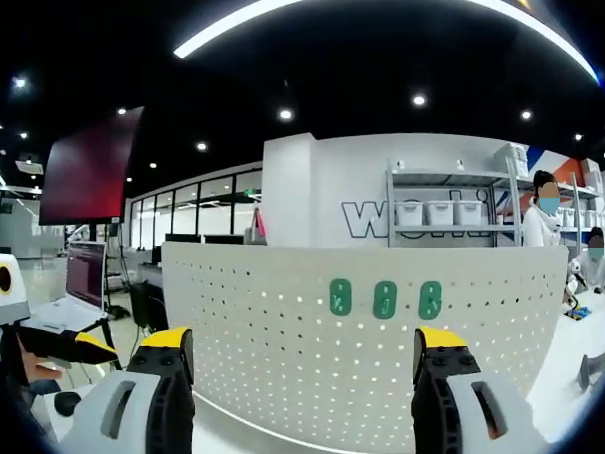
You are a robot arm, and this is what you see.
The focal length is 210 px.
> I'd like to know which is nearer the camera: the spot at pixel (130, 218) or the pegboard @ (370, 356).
The pegboard @ (370, 356)
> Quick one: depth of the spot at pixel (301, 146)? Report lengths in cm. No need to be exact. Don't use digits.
Two hundred sixty-six centimetres
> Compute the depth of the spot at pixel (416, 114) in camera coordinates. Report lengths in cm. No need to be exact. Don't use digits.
Two hundred thirty-four centimetres
